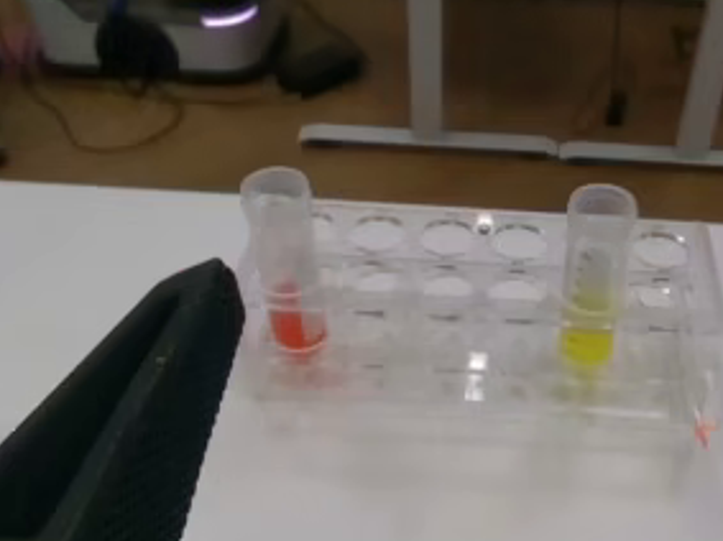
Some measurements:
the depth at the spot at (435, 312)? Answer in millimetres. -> 415 mm
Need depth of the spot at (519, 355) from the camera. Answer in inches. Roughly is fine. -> 16 in
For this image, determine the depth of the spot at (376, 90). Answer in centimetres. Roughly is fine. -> 217 cm
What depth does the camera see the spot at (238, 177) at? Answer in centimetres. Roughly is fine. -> 190 cm
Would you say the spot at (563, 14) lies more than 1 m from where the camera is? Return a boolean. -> True
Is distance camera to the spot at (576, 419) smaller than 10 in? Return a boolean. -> False
